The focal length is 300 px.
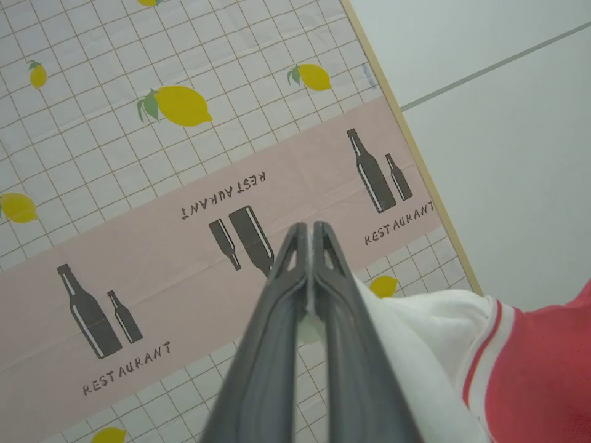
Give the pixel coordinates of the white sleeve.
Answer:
(430, 332)

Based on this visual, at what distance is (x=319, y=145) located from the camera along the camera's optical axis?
22.74 inches

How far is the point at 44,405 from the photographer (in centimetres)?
53.4

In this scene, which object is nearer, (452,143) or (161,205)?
(161,205)

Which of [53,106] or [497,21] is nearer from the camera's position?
[53,106]

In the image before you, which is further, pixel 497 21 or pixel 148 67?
pixel 497 21

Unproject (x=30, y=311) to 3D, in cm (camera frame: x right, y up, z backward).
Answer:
(-46.6, -15.9, -51.8)

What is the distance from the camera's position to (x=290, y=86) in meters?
0.57

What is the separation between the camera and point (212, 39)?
54.2 cm

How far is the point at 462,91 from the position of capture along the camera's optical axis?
72.2cm

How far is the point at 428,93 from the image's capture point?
2.311 feet

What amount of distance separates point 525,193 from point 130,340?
0.99 metres

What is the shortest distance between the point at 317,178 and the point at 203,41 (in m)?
0.33

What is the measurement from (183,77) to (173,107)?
60 mm

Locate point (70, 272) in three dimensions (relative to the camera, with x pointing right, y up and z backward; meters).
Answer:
(-0.397, -0.091, -0.524)

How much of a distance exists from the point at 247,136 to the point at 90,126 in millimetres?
275

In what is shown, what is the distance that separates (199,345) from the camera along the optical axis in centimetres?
57.2

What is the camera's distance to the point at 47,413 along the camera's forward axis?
53.6 cm
